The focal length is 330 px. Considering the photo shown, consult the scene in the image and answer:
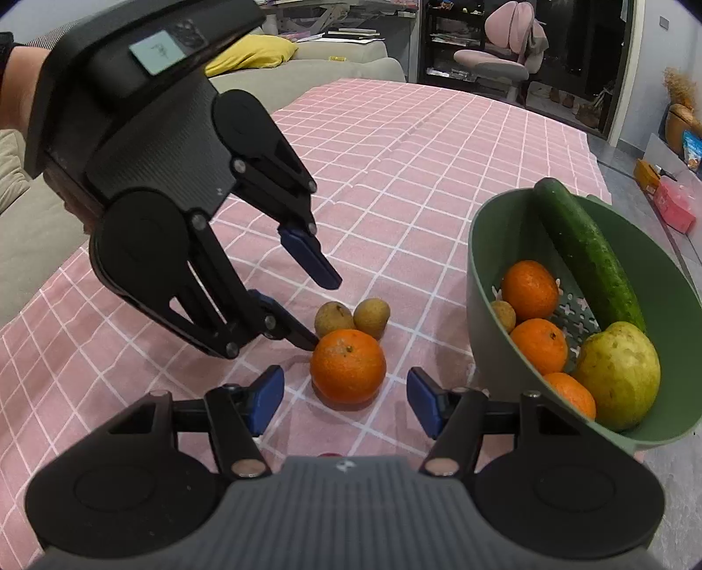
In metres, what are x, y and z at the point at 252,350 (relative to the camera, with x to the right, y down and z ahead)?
(-0.066, 0.038, 0.218)

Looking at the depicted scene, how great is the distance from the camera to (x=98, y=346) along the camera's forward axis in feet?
0.713

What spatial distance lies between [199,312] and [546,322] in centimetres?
20.3

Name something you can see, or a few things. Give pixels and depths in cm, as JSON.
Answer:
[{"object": "orange", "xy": [347, 366], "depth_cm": 17.1}, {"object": "yellow cushion", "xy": [250, 55], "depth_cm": 91.7}]

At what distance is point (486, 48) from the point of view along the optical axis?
66.76 inches

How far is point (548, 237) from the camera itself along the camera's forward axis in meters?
0.222

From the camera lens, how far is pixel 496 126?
53.3cm

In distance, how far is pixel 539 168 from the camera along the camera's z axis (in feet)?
1.364

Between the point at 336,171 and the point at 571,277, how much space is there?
0.946 feet

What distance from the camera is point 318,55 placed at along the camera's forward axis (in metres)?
1.131

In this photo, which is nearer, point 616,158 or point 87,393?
point 87,393

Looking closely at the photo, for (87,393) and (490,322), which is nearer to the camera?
(490,322)

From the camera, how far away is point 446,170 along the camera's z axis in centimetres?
39.0

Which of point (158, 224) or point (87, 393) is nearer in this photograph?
point (158, 224)

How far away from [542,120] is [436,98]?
0.271 metres

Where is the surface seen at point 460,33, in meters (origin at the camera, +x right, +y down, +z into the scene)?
(0.842, -1.979, 1.801)

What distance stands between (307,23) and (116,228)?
203.0 cm

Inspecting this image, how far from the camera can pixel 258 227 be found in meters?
0.312
